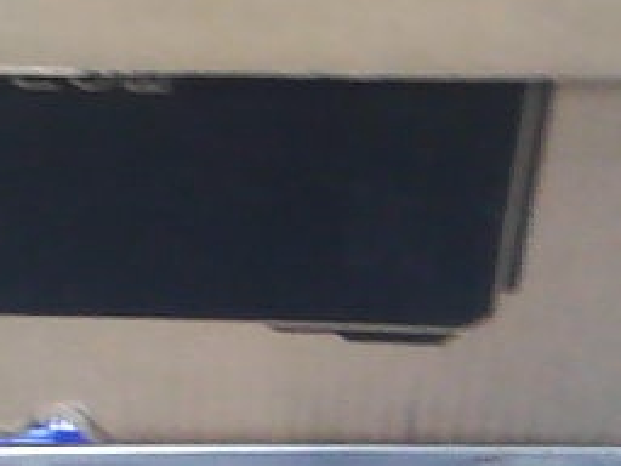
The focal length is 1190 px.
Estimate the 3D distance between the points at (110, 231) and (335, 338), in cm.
6.3
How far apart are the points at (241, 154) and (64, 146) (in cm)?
4.0
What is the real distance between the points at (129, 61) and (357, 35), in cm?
4.7
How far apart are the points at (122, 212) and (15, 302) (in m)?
0.038
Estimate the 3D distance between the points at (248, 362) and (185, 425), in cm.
2.7
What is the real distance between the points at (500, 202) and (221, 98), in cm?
6.9
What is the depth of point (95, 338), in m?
0.299
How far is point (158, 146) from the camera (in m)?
0.272
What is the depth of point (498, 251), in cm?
28.2
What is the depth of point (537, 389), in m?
0.304
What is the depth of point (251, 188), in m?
0.277
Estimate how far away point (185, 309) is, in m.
0.294
